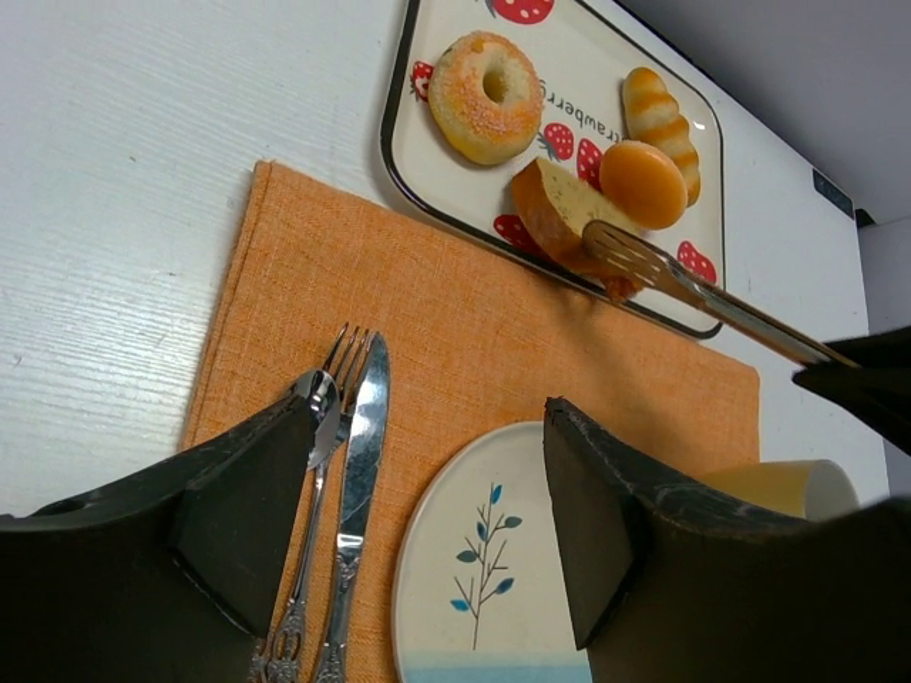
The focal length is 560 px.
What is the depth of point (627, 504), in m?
0.080
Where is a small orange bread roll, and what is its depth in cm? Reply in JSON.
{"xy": [641, 178], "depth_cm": 43.5}
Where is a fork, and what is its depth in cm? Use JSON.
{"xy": [276, 658], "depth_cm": 25.9}
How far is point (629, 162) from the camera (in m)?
0.433
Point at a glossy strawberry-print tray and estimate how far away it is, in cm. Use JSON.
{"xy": [584, 57], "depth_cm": 48.9}
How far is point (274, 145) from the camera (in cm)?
31.6
